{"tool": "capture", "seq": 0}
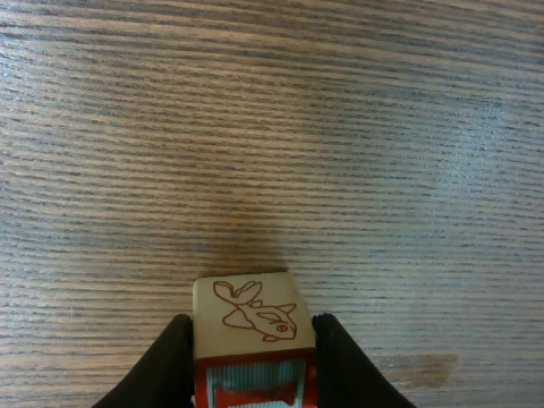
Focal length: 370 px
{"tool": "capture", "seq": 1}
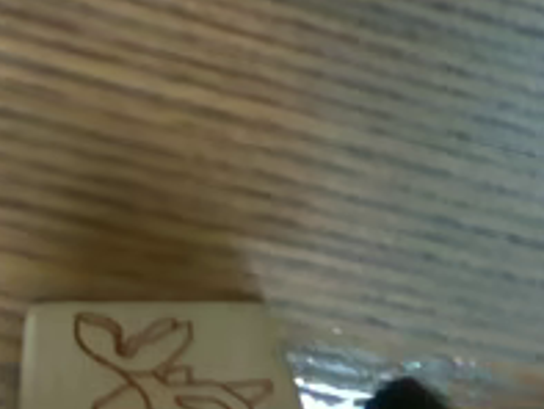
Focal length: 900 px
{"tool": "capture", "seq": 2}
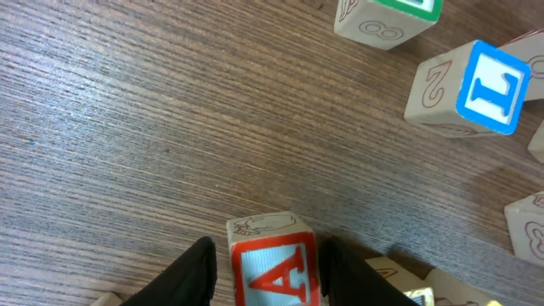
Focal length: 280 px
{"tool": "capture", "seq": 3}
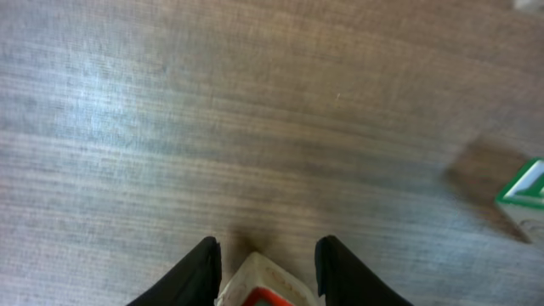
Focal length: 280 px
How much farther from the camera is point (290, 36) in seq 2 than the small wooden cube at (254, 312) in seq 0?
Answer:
35 mm.
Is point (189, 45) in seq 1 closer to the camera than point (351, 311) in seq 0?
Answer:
Yes.
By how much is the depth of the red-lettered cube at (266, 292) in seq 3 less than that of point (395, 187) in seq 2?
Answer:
49 mm.
